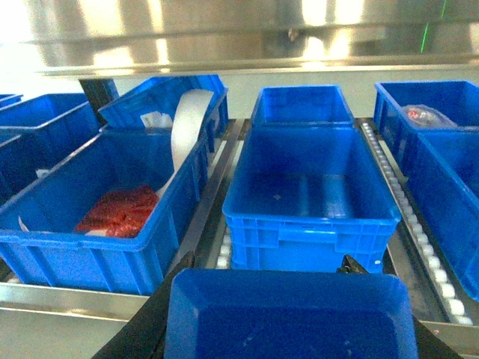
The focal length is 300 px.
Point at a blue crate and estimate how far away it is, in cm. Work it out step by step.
Position in the image: (232, 314)
Edges: (168, 314), (411, 314)
Span in pixels = 411 - 168 = 243 px
Real span: about 5.2 cm
Depth = focal length * real span / span in pixels = 300 * 5.2 / 243 = 6.4 cm
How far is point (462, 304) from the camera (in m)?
0.57
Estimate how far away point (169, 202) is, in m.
0.63
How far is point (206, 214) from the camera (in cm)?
81.2
